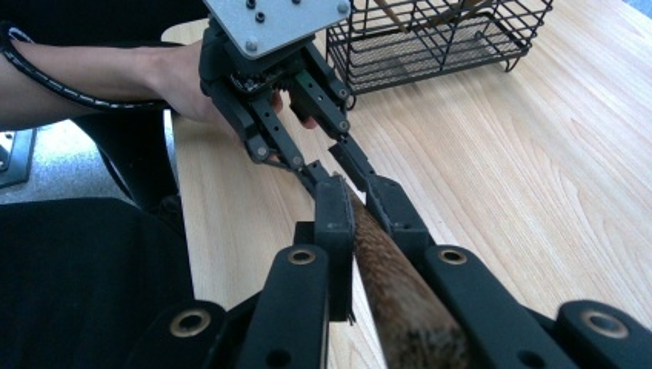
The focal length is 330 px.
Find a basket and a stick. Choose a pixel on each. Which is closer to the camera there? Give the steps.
Basket: pixel (402, 42), depth ~ 40.4 cm
Stick: pixel (422, 337), depth ~ 5.3 cm
Compare the depths: 5.3 < 40.4
Closer to the camera: stick
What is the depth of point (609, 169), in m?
0.302
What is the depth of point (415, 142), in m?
0.327
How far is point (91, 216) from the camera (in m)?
0.317
